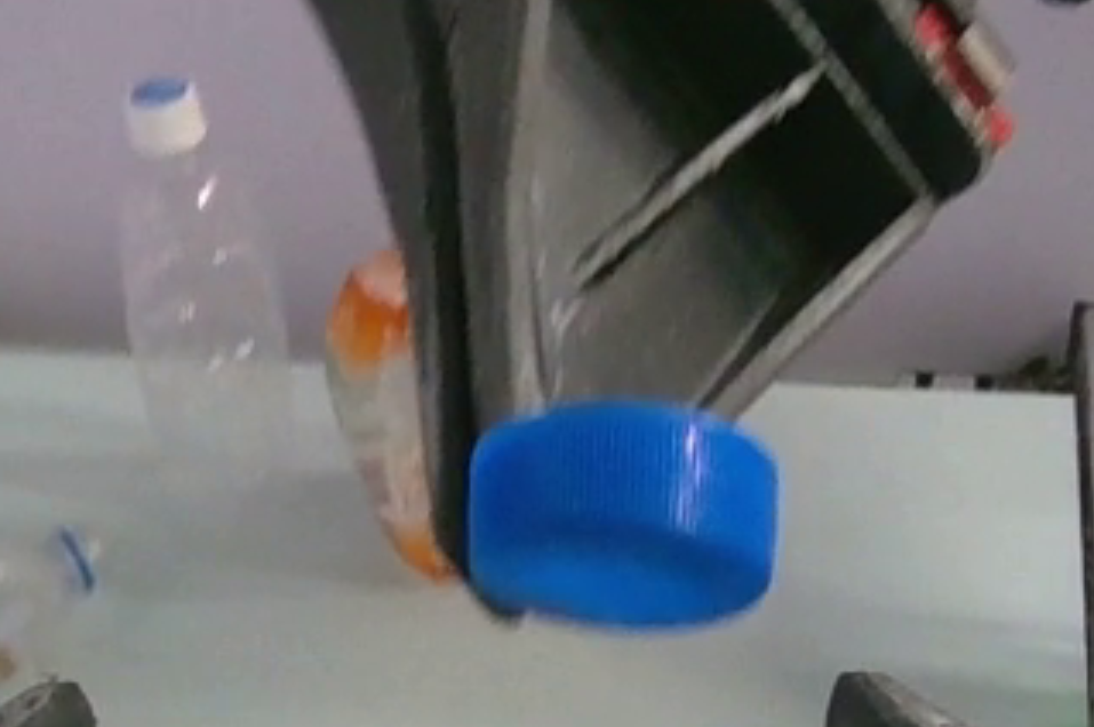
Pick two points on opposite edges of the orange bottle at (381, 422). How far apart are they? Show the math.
Actual size ≈ 13.1 cm
Endpoints: (356, 269), (405, 563)
Apparent size = √((405 − 356)² + (563 − 269)²) = 298 px
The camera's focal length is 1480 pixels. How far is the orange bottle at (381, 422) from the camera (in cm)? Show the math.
Depth = focal length × actual size / apparent size = 1480 × 13.1 / 298 = 65.1 cm
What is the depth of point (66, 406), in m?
0.83
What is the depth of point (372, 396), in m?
0.60
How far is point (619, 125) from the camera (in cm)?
17.9
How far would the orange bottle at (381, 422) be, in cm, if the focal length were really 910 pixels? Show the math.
Depth = focal length × actual size / apparent size = 910 × 13.1 / 298 = 40.0 cm
